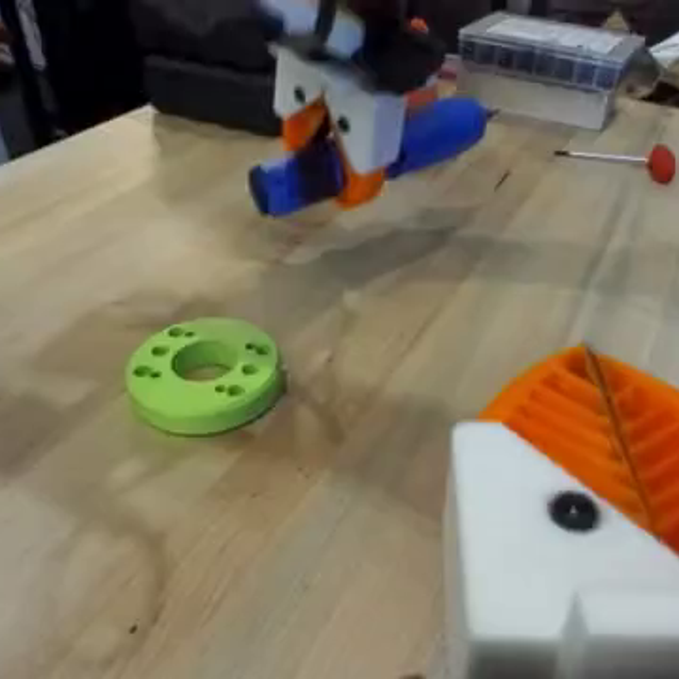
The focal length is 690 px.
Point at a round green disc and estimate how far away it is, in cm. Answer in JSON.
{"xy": [206, 370], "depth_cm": 42.3}
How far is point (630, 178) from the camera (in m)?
0.711
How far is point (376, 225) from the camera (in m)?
0.593
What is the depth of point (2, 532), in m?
0.327
